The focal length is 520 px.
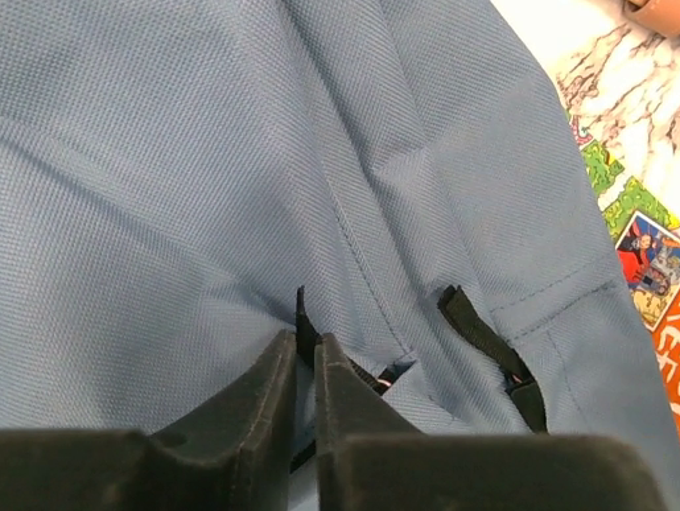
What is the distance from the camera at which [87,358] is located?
0.430 feet

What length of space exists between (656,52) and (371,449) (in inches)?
10.15

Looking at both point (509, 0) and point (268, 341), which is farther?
point (509, 0)

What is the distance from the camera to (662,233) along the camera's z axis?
0.702 feet

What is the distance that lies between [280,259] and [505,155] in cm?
8.3

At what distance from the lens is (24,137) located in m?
0.125

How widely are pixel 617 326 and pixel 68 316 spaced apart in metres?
0.184

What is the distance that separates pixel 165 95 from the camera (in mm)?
130

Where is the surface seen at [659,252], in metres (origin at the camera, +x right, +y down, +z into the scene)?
(0.132, -0.001, 0.215)

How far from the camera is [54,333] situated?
0.416ft

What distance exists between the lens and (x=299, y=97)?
0.450ft

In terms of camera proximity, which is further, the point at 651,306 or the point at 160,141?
the point at 651,306

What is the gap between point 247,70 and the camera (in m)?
0.129

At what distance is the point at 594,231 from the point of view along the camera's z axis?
186 millimetres

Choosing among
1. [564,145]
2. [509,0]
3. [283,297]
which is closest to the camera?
[283,297]

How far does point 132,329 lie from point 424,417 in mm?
90

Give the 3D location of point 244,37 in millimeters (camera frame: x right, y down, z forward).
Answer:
(-23, -52, 125)

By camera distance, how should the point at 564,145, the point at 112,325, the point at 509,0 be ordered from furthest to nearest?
1. the point at 509,0
2. the point at 564,145
3. the point at 112,325

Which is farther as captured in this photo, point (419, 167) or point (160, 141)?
point (419, 167)

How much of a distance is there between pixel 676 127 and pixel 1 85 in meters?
0.259

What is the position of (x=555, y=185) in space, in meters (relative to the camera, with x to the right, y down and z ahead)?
(0.074, -0.024, 0.180)

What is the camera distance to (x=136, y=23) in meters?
0.121

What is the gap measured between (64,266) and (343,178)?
0.083 m
